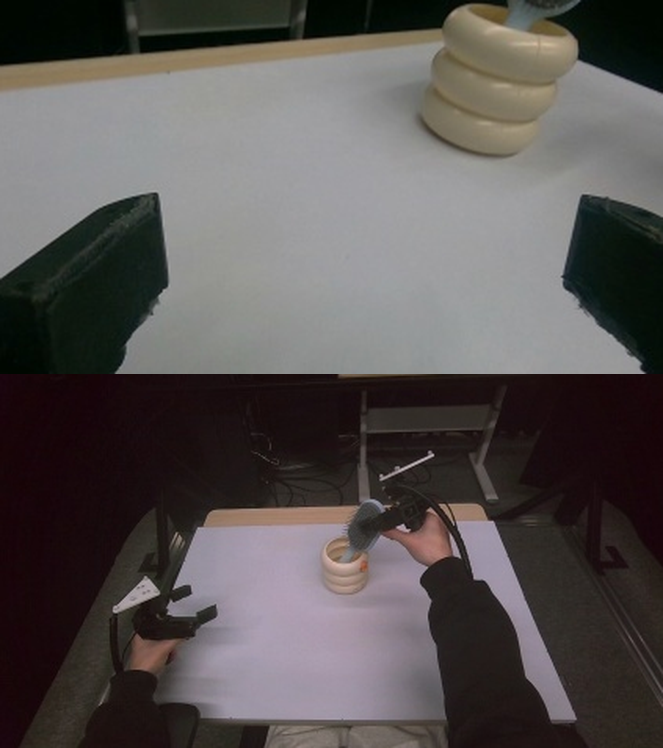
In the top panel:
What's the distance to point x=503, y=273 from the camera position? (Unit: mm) 240
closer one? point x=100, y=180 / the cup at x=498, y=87 point x=100, y=180
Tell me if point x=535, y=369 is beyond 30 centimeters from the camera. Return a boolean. false
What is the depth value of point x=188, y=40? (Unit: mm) 1807
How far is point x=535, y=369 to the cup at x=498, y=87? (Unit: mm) 197
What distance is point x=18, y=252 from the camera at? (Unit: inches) 8
